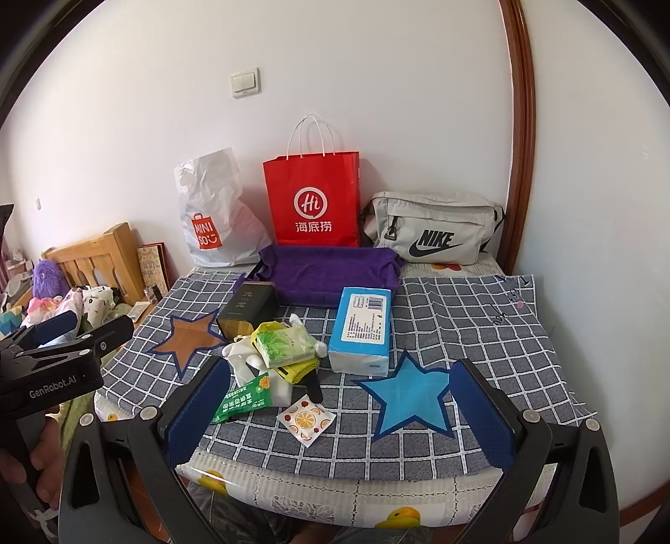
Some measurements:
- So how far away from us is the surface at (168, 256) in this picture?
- 90.2 centimeters
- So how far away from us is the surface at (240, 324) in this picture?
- 42.1 centimeters
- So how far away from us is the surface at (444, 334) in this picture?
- 43.0 centimeters
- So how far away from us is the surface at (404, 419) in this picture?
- 31.1 centimeters
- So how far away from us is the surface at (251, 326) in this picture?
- 41.9 centimeters
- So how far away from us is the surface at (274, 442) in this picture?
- 29.5 centimeters
